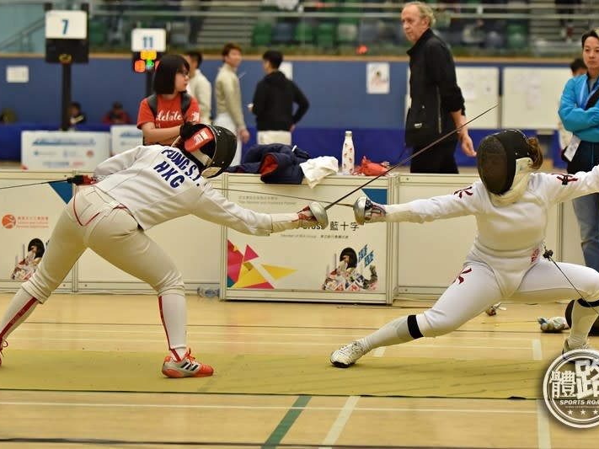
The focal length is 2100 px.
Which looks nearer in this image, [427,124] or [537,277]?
[537,277]

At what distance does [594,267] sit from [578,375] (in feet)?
17.8

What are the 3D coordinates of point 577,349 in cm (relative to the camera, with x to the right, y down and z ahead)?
(141, 63, 1064)

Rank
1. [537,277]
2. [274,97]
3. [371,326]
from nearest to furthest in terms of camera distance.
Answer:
[537,277] → [371,326] → [274,97]

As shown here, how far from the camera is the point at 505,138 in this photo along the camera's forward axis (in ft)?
33.8

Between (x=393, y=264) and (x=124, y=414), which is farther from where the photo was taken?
(x=393, y=264)

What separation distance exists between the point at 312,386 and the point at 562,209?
5.96 m

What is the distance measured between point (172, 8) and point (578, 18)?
7801mm

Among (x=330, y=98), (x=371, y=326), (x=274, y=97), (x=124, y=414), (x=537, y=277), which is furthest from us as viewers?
(x=330, y=98)

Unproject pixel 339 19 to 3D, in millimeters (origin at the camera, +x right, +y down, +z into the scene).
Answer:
(789, -3994, 41053)

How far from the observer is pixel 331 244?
15.2 metres

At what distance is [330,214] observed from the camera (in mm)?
15111

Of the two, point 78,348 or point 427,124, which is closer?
point 78,348

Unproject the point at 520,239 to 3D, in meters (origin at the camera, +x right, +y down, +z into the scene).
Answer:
(1.08, 0.07, 10.28)

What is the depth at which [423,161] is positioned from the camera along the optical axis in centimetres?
1576

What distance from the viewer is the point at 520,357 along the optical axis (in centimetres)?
1155

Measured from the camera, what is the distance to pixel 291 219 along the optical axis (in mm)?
10439

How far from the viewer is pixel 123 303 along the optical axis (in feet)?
49.6

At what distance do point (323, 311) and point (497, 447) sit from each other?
269 inches

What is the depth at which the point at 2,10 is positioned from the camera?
39.1 meters

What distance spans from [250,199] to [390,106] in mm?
27154

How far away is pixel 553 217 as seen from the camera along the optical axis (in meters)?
15.6

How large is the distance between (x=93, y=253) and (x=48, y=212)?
1.51 ft
